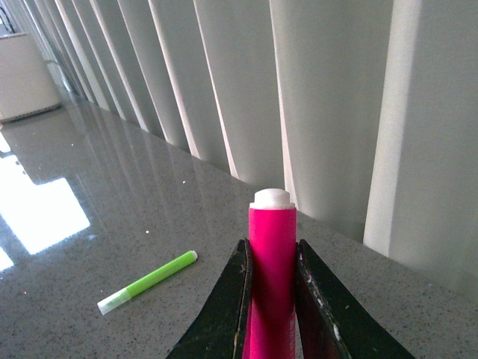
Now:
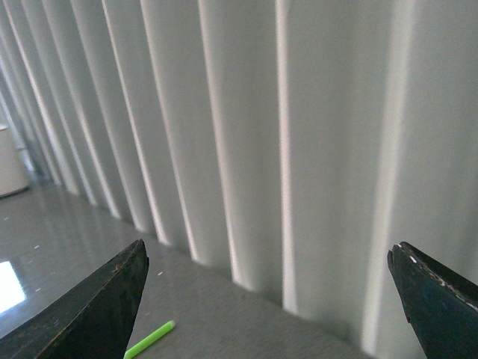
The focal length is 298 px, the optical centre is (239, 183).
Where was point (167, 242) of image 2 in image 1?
[198, 153]
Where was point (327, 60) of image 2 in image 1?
out of view
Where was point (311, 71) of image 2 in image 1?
out of view
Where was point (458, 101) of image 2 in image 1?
out of view
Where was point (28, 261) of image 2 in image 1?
[44, 175]
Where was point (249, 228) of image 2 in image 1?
[316, 114]
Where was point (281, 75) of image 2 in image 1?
out of view
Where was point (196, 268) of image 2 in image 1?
[233, 186]
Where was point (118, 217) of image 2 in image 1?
[147, 129]
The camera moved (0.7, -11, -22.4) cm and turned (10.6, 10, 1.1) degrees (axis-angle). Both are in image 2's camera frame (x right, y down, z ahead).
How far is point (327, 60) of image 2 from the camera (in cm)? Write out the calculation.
Same point in image 1: out of view, so can't triangulate
Depth ≈ 38.1 cm
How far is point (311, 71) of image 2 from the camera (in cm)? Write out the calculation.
Same point in image 1: out of view, so can't triangulate
Depth ≈ 38.8 cm
